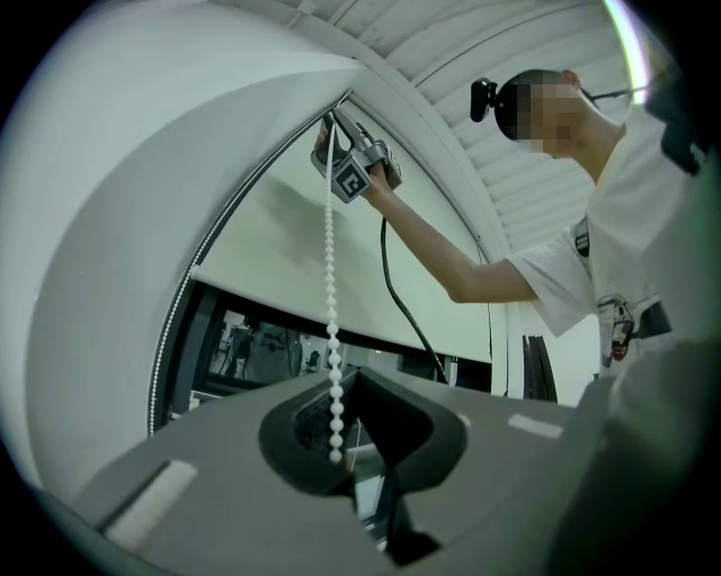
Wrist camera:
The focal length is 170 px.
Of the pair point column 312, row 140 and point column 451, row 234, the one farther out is point column 451, row 234.
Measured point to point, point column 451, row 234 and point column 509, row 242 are 1607 millimeters apart.
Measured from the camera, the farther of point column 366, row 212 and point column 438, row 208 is point column 438, row 208.
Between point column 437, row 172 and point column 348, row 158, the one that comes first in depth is point column 348, row 158.
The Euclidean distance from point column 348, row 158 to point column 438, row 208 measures 935 millimeters.
